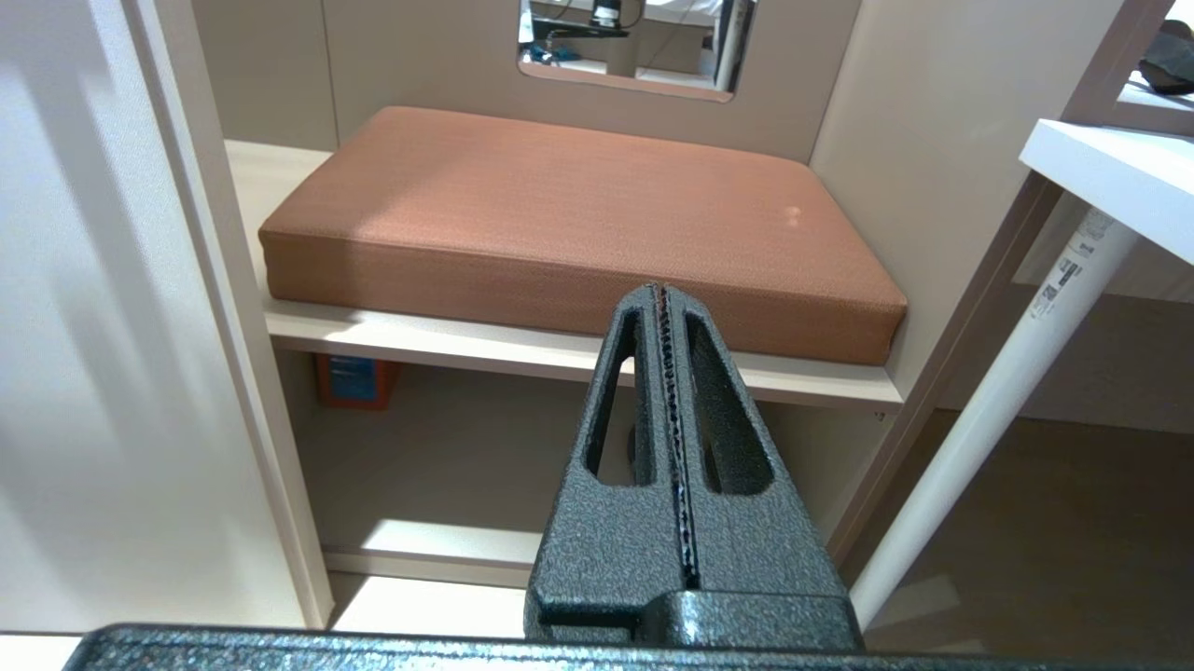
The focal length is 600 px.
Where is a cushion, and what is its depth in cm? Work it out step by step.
Pixel: (577, 213)
Endpoints: (289, 197), (881, 263)
Size in the image = sqrt((881 - 289)**2 + (263 - 197)**2) = 596 px
Physical size ~ 67.7 cm
Distance from the camera = focal length * physical size / size in the image = 600 * 67.7 / 596 = 68.2 cm
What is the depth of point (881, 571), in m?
0.719
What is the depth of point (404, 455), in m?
0.948
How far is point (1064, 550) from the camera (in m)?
1.060
